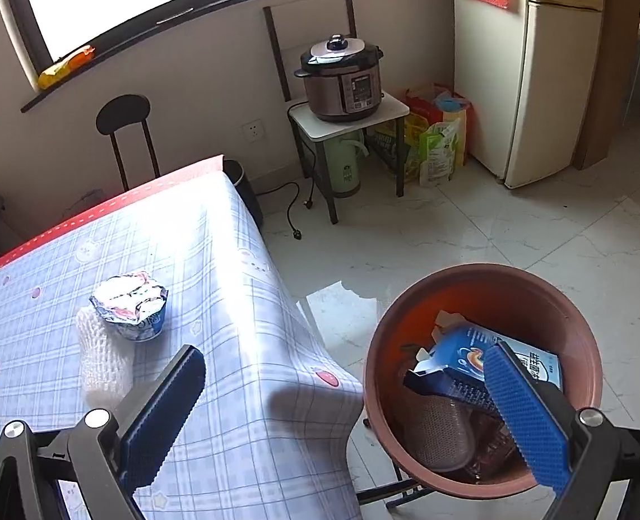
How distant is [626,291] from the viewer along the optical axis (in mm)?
956

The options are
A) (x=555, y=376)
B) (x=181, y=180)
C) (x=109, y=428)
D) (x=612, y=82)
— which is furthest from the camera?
(x=612, y=82)

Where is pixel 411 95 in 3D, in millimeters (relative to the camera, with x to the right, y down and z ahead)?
(441, -809, 1521)

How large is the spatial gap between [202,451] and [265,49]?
54.10 inches

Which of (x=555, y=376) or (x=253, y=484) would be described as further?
(x=555, y=376)

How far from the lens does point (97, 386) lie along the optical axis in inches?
11.09

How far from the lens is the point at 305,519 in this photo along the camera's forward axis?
0.661 ft

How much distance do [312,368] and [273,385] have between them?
58mm

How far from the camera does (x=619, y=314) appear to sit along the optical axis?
0.912m

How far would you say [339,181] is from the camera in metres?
1.471

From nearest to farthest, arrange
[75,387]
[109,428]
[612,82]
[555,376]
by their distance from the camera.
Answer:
[109,428] < [555,376] < [75,387] < [612,82]

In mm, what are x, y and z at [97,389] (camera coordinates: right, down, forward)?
(-228, 133, 280)

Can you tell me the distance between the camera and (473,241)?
126.4 cm

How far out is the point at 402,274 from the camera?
1.238 metres

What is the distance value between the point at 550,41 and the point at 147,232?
1349mm

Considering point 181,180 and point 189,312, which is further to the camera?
point 181,180

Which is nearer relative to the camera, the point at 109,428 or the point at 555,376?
the point at 109,428

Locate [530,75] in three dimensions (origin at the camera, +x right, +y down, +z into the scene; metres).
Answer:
(0.747, -0.659, 0.938)

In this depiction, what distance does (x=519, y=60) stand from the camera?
94.9 centimetres

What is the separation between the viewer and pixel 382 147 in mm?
1499

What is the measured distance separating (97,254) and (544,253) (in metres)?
1.419

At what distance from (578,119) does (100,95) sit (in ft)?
6.793

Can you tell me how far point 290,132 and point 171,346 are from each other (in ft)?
4.427
